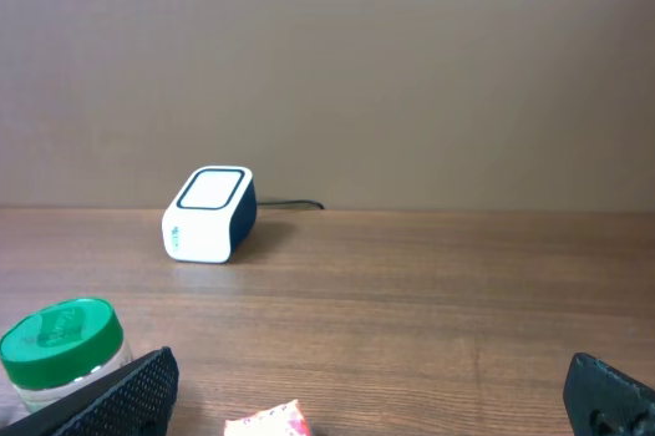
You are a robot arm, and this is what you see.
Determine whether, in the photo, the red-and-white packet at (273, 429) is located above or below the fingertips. The red-and-white packet at (273, 429) appears below the fingertips in the photo.
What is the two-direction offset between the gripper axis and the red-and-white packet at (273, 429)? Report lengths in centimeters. The gripper should go 6.3 centimeters to the left and 15.4 centimeters down.
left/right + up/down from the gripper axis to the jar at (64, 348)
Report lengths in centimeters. To line the gripper up with the jar at (64, 348) in its own frame, it should move 19.4 centimeters to the left and 10.5 centimeters down.
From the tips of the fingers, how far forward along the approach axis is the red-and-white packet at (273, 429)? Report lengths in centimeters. Roughly 10.5 centimeters ahead of the tips.
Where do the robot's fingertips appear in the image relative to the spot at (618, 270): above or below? In the image, the robot's fingertips are below the spot at (618, 270).
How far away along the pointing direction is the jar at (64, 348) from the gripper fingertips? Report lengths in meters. That'd be 0.123 meters.
